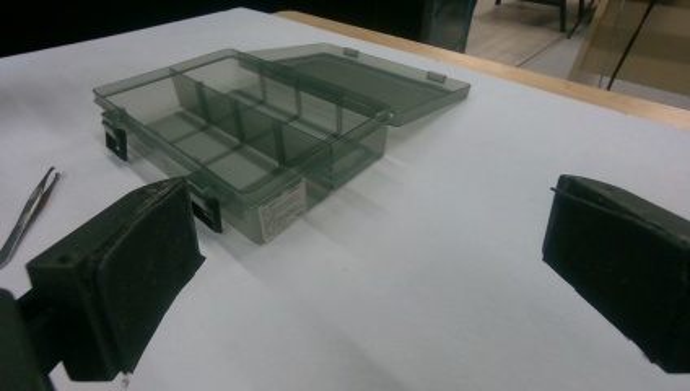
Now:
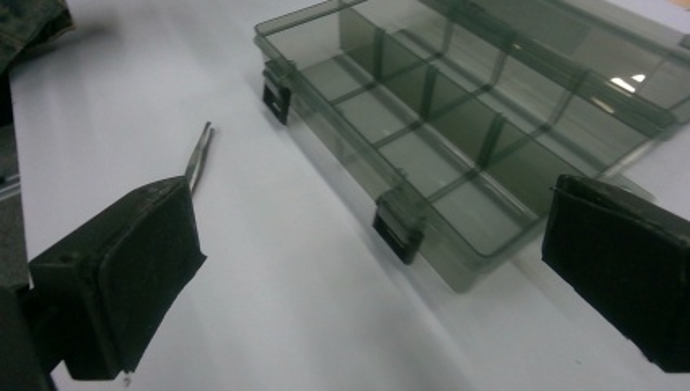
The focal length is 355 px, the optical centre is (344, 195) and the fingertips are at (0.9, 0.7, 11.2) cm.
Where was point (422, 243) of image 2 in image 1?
[220, 209]
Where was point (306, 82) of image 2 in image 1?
[138, 123]
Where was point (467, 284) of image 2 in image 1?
[259, 232]
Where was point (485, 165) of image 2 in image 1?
[284, 161]
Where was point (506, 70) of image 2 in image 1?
[304, 102]
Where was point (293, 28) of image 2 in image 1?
[131, 90]
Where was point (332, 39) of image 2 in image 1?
[171, 100]
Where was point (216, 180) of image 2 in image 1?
[57, 208]
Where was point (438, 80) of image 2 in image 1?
[246, 111]
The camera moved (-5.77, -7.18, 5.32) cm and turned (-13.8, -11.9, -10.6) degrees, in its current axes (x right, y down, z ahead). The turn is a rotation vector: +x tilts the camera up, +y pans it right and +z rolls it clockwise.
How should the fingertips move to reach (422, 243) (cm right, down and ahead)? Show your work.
Same point in image 1: (220, 209)
Lens distortion: small
With the camera's turn undone = (220, 209) rotated by (13.8, 11.9, 10.6) degrees = (303, 108)
Disparity in y = 108 - 243 = -135 px
Pixels from centre = 108 - 195 = -87 px
Depth = (focal length · move down - pixels from centre · move ahead) / disparity = (355 · (-7.18) - (-87) · 5.32) / (-135) = (-2548.9 - (-462.84)) / (-135) = -2086.06 / (-135) = 15.5 cm
Right of the camera = (x - centre x) · depth / focal length = (422 - 344) · 15.5 / 355 = 3.4 cm
Down from the camera = (y - centre y) · depth / focal length = (243 - 195) · 15.5 / 355 = 2.1 cm
From the fingertips = (right, down, depth) - fingertips = (3.4, 2.1, 15.5) - (0.9, 0.7, 11.2) = (2.5, 1.4, 4.3) cm
Between the fingers? no
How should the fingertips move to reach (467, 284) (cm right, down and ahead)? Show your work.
Same point in image 1: (259, 232)
Lens distortion: small
With the camera's turn undone = (259, 232) rotated by (13.8, 11.9, 10.6) degrees = (337, 137)
Disparity in y = 137 - 284 = -147 px
Pixels from centre = 137 - 195 = -58 px
Depth = (focal length · move down - pixels from centre · move ahead) / disparity = (355 · (-7.18) - (-58) · 5.32) / (-147) = (-2548.9 - (-308.56)) / (-147) = -2240.34 / (-147) = 15.2 cm
Right of the camera = (x - centre x) · depth / focal length = (467 - 344) · 15.2 / 355 = 5.3 cm
Down from the camera = (y - centre y) · depth / focal length = (284 - 195) · 15.2 / 355 = 3.8 cm
From the fingertips = (right, down, depth) - fingertips = (5.3, 3.8, 15.2) - (0.9, 0.7, 11.2) = (4.4, 3.1, 4.0) cm
Between the fingers? no
